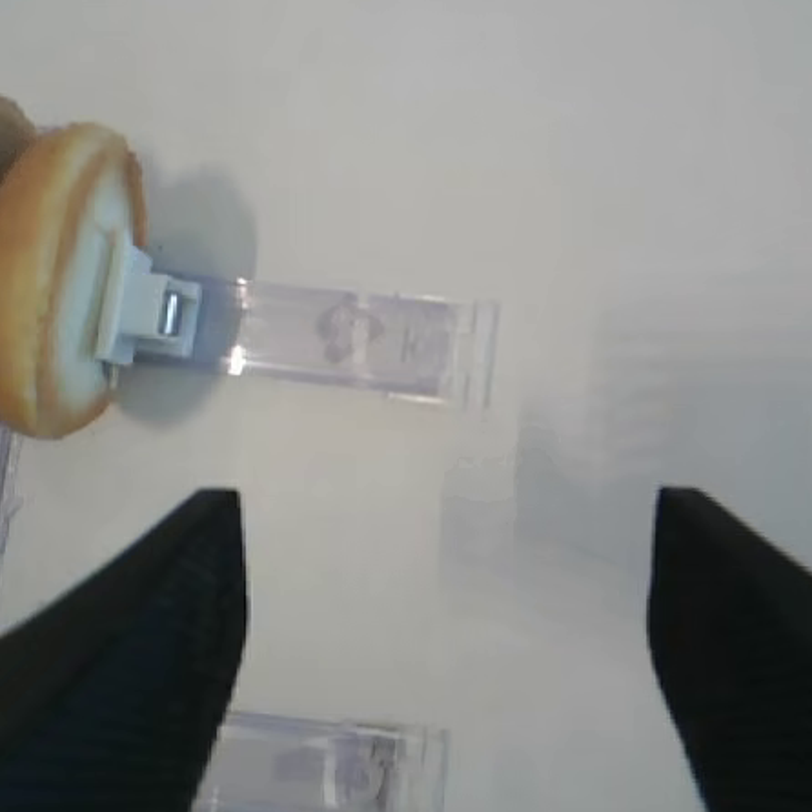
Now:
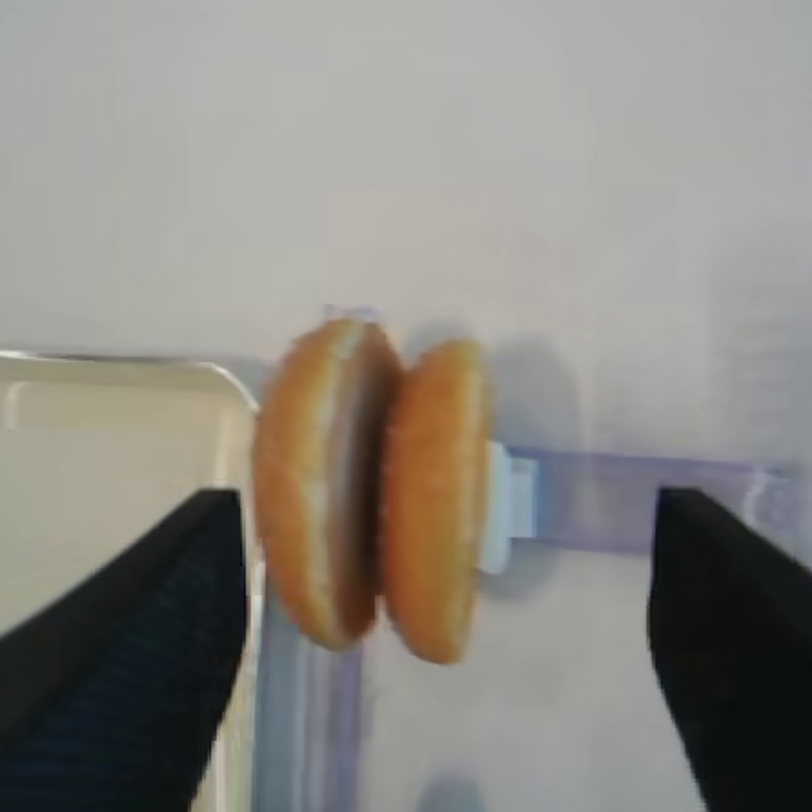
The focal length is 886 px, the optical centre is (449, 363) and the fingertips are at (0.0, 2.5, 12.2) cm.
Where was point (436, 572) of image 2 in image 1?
[7, 319]
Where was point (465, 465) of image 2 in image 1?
[50, 215]
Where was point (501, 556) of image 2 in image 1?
[114, 341]
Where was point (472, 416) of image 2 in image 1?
[70, 173]
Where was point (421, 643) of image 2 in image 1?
out of view
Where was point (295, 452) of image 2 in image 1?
out of view
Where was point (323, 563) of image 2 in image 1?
out of view
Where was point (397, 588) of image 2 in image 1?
out of view
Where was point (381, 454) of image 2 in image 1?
out of view
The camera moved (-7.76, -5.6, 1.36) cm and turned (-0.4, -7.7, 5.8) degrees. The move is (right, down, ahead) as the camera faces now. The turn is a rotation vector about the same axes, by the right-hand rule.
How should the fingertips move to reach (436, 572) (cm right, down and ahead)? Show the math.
Match in image 1: (7, 319)
Lens distortion: small
Corrected for the turn = (7, 319) rotated by (0.4, 7.7, -5.8) degrees = (145, 352)
Shift in x = 145 - 436 = -291 px
Pixels from centre = 145 - 449 = -304 px
Depth = (focal length × move right - pixels from centre × move ahead) / shift = (886 × (-7.76) - (-304) × 1.36) / (-291) = (-6875.36 - (-413.44)) / (-291) = -6461.92 / (-291) = 22.2 cm
Right of the camera = (x - centre x) × depth / focal length = (436 - 449) × 22.2 / 886 = -0.3 cm
Down from the camera = (y - centre y) × depth / focal length = (572 - 363) × 22.2 / 886 = 5.2 cm
From the fingertips = (right, down, depth) - fingertips = (-0.3, 5.2, 22.2) - (0.0, 2.5, 12.2) = (-0.3, 2.7, 10.0) cm
Between the fingers? no
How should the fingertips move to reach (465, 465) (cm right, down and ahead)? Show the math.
Match in image 1: (50, 215)
Lens distortion: small
Corrected for the turn = (50, 215) rotated by (0.4, 7.7, -5.8) degrees = (173, 249)
Shift in x = 173 - 465 = -292 px
Pixels from centre = 173 - 449 = -276 px
Depth = (focal length × move right - pixels from centre × move ahead) / shift = (886 × (-7.76) - (-276) × 1.36) / (-292) = (-6875.36 - (-375.36)) / (-292) = -6500 / (-292) = 22.3 cm
Right of the camera = (x - centre x) × depth / focal length = (465 - 449) × 22.3 / 886 = 0.4 cm
Down from the camera = (y - centre y) × depth / focal length = (465 - 363) × 22.3 / 886 = 2.6 cm
From the fingertips = (right, down, depth) - fingertips = (0.4, 2.6, 22.3) - (0.0, 2.5, 12.2) = (0.4, 0.1, 10.1) cm
Between the fingers? no
